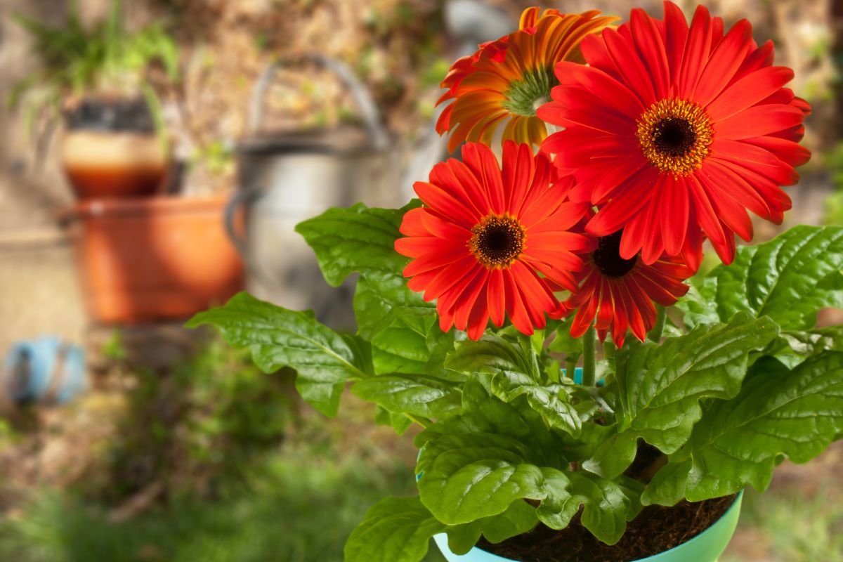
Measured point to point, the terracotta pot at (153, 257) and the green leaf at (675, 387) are 47.5 inches apart.
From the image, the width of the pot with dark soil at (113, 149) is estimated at 6.3 inches.
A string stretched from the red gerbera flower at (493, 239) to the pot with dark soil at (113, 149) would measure 47.9 inches.
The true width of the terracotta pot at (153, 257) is 8.6 inches.
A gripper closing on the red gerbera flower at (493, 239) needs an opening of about 3.4 inches.
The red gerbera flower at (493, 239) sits 25.0 inches from the camera.
